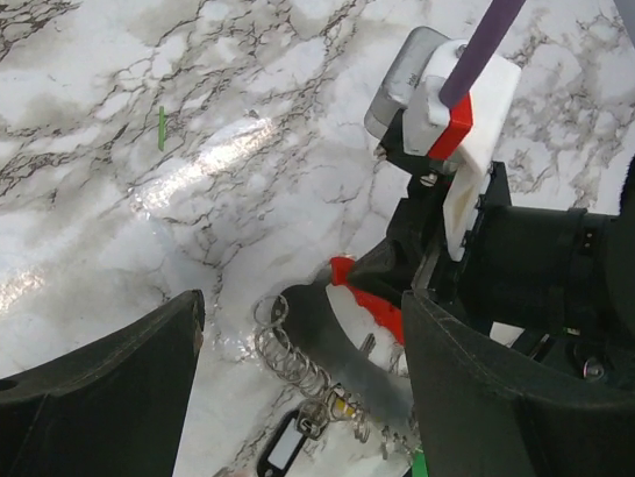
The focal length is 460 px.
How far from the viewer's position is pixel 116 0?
276mm

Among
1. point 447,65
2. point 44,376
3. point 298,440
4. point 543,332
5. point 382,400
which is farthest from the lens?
point 382,400

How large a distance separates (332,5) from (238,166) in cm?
15.4

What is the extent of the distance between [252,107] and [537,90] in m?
0.31

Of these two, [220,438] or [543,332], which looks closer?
[543,332]

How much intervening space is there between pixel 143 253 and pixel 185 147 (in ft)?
0.23

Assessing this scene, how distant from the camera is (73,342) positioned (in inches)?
9.62

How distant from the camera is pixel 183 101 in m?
0.29

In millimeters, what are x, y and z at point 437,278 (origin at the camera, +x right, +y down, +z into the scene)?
(49, 16, 184)

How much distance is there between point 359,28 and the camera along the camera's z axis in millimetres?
359

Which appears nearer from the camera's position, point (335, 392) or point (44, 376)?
point (44, 376)

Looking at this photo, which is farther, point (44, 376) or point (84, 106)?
point (84, 106)

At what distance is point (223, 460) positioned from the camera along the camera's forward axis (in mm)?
273

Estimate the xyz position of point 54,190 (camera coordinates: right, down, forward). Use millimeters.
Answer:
(-144, -26, 249)

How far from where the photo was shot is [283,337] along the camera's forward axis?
11.78 inches

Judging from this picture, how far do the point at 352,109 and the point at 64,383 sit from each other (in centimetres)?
30.4

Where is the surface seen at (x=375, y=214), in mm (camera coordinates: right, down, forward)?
(44, -18, 344)

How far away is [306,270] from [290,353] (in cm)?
5.6

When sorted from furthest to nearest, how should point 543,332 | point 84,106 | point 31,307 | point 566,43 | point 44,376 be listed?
1. point 566,43
2. point 84,106
3. point 31,307
4. point 543,332
5. point 44,376

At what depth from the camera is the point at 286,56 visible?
0.33 metres

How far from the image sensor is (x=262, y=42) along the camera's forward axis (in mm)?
318

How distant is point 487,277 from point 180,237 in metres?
0.18

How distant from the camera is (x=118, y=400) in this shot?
0.291 feet
